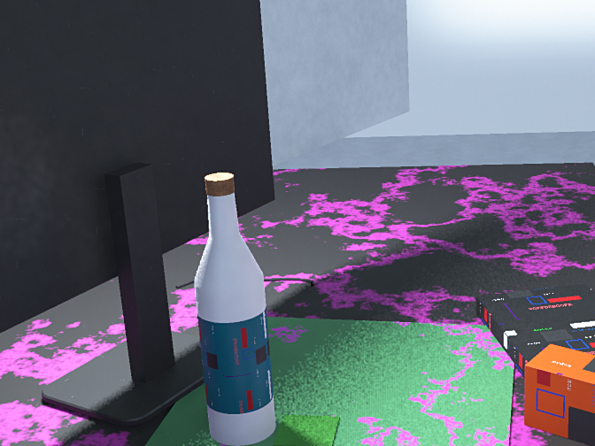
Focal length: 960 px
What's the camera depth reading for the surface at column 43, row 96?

105.1 cm

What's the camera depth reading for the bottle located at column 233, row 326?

103.0 cm

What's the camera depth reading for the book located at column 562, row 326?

125.1 cm

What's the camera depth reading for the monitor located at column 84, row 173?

111.5 cm

